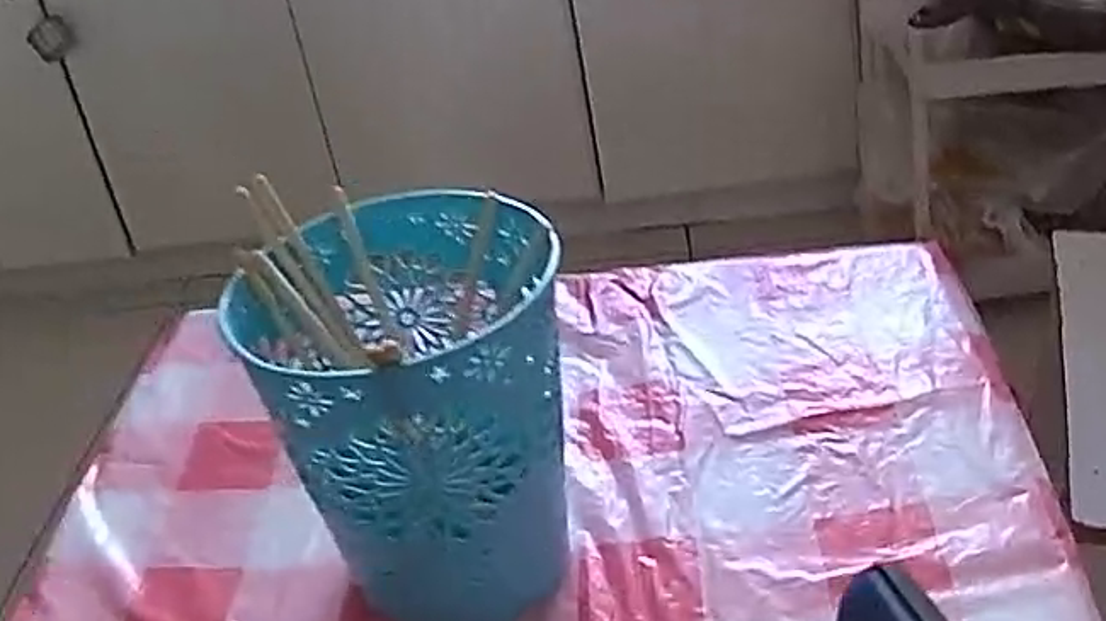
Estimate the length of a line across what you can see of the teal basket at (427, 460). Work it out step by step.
Actual span: about 18.5 cm
Opposite edges: (355, 219), (552, 592)
Span in pixels = sqrt((552 - 355)^2 + (592 - 219)^2) = 422 px
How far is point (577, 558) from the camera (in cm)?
46.3
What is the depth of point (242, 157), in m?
1.509
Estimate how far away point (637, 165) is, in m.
1.405
